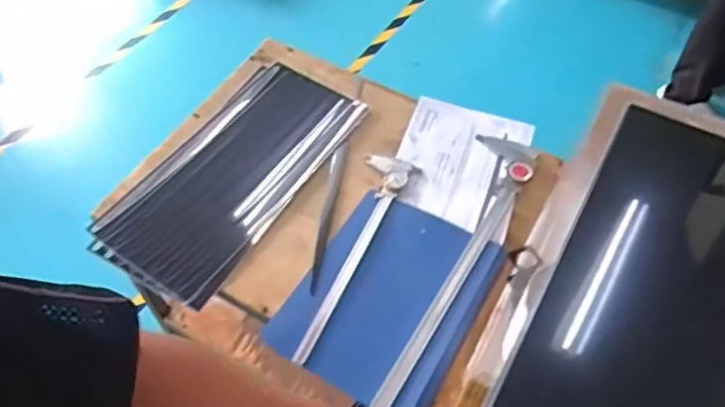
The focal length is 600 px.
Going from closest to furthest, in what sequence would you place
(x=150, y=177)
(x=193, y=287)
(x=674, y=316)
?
(x=193, y=287) → (x=150, y=177) → (x=674, y=316)

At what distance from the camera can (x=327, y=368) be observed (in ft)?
2.662

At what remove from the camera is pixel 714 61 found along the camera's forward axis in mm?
1663

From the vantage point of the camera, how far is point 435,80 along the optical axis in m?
2.118

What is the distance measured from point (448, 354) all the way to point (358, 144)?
0.410 meters

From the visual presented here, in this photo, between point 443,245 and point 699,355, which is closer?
point 443,245

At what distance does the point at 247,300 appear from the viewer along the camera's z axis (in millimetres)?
865

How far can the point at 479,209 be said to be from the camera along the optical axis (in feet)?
3.145

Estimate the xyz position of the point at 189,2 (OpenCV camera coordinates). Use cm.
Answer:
(-61.7, -71.6, 214.9)

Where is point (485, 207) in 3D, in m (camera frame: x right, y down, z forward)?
(0.195, 0.007, 0.959)

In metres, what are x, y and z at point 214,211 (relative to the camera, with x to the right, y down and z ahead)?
(-0.230, 0.013, 0.937)

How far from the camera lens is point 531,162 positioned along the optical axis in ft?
3.267

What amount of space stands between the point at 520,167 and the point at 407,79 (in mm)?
1121

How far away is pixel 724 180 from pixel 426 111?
659 mm

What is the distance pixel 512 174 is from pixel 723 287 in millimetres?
575

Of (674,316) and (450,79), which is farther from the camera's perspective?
(450,79)

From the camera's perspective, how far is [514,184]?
3.211 ft

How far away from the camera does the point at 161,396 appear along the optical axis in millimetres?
398

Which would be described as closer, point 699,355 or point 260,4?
point 699,355

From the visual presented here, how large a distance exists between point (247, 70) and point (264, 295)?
1.518 ft

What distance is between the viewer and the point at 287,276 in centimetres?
88.9

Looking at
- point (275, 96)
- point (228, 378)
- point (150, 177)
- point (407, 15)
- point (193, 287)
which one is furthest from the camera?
point (407, 15)

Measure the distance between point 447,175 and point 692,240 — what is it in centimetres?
66.3
